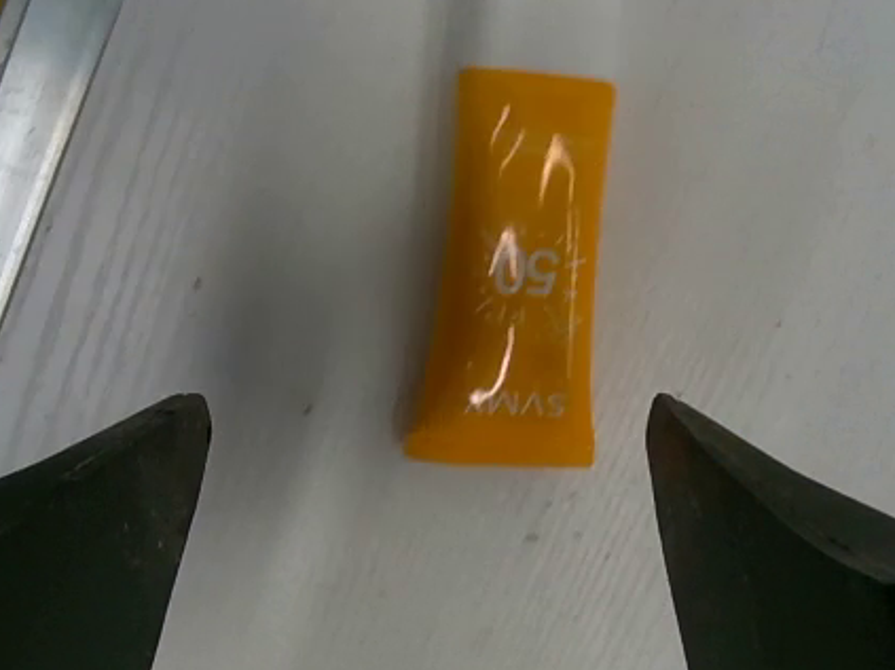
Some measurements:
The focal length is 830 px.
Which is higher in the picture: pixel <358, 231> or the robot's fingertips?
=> Pixel <358, 231>.
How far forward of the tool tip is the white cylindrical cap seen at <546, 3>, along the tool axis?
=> 0.081 meters.
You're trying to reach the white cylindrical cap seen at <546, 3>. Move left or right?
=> Right.
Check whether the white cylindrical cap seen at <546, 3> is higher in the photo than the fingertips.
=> Yes.
